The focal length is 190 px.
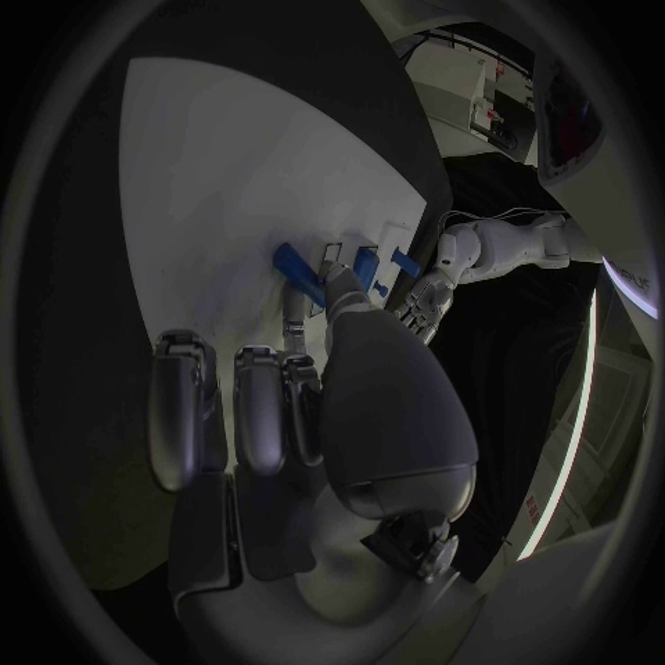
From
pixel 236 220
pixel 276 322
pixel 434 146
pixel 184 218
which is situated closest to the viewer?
pixel 184 218

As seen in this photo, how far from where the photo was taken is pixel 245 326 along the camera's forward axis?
12.5cm

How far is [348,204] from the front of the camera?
14.3cm

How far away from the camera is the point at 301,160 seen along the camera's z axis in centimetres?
9.2

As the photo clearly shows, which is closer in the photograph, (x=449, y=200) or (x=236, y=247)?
(x=236, y=247)

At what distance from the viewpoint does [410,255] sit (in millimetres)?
376

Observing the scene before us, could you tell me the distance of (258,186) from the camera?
8.2 centimetres

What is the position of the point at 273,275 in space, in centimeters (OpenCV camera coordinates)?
(-3.7, -3.1, 12.3)

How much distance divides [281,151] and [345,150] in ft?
0.183

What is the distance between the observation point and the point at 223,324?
0.109 metres

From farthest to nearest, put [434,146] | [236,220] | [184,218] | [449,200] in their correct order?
[449,200] > [434,146] > [236,220] > [184,218]

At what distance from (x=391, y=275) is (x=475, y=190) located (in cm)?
114.7

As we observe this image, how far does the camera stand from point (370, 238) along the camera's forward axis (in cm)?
19.9

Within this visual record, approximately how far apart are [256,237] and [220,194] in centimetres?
3.1

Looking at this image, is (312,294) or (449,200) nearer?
(312,294)

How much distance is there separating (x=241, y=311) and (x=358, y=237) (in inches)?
4.97

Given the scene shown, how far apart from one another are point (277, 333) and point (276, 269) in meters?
0.051

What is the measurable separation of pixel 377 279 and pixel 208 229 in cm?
22.9

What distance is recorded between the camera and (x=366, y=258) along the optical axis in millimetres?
157

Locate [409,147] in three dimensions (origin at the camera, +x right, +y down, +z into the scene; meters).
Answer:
(0.096, -0.174, 0.167)

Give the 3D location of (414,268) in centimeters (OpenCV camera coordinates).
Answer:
(12.5, -7.3, 24.5)

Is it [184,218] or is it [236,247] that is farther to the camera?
[236,247]

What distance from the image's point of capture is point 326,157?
10.3cm
